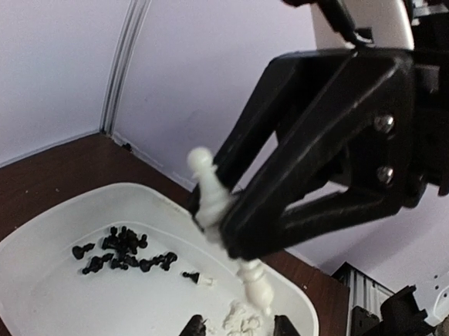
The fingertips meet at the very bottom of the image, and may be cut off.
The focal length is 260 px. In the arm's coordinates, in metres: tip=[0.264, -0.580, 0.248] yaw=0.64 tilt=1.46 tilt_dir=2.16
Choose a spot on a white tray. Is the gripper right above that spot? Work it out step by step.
White tray: at (109, 319)
Spot straight below the gripper: (240, 327)
Offset right in the image ≈ -0.080 m
Offset up in the image ≈ 0.096 m
Image right, in the arm's axes = (cos(yaw), sin(yaw)) = (cos(0.64), sin(0.64)) = (0.802, 0.597)
Image up, in the arm's axes = (-sin(yaw), cos(yaw)) = (-0.597, 0.802)
Move = offset right × image right + offset up × image up = -0.080 × (0.802, 0.597) + 0.096 × (-0.597, 0.802) = (-0.121, 0.029) m
Goal = tip + move = (0.264, -0.580) + (-0.121, 0.029) = (0.143, -0.551) m
Distance to move = √((-0.121)² + 0.029²) = 0.124 m
Lined up (within 0.02 m)? 0.124 ≥ 0.02, so no
